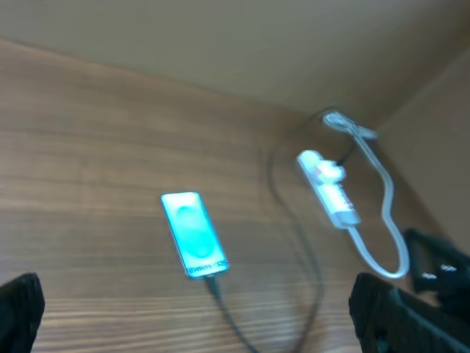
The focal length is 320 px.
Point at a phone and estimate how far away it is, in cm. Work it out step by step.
Pixel: (200, 249)
Opposite edges: (177, 193), (210, 275)
Span in pixels = √((210 - 177)² + (275 - 193)²) = 88 px
True span ≈ 14.5 cm
Distance from the camera = focal length × true span / span in pixels = 320 × 14.5 / 88 = 52.7 cm
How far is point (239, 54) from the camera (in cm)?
74.7
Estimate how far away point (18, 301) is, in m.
0.08
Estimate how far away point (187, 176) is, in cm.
58.0
